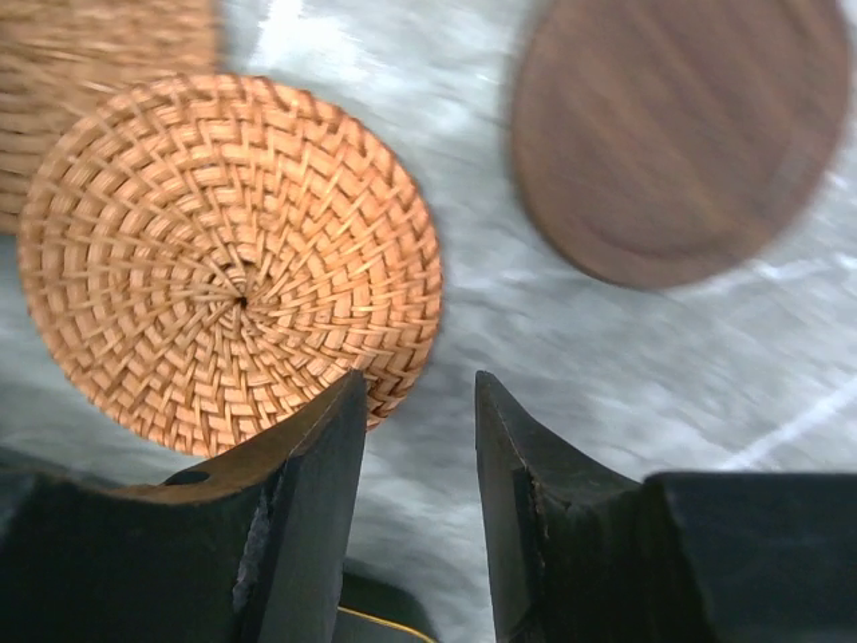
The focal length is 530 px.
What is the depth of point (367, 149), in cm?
13.3
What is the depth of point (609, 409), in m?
0.16
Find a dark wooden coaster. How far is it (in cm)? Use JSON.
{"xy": [676, 134], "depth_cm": 13.4}
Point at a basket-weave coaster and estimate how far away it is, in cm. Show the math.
Position in the image: (228, 261)
Edge pixels: (27, 298), (433, 223)
Span in pixels = √((433 - 27)² + (298 - 223)²) = 413 px
True span ≈ 10.4 cm
Distance from the camera = focal length · true span / span in pixels = 530 · 10.4 / 413 = 13.3 cm
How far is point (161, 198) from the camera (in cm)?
12.8
